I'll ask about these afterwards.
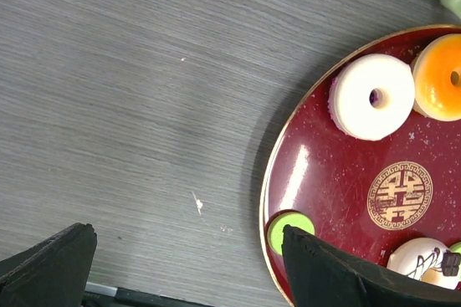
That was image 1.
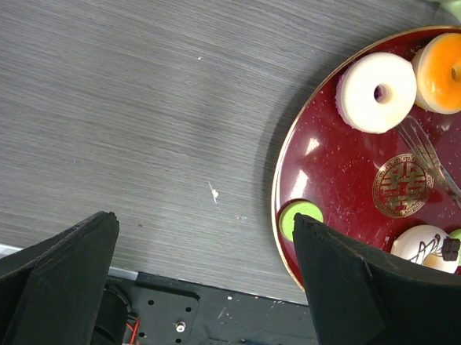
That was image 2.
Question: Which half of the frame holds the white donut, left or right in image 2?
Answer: Right

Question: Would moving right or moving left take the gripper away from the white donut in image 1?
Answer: Left

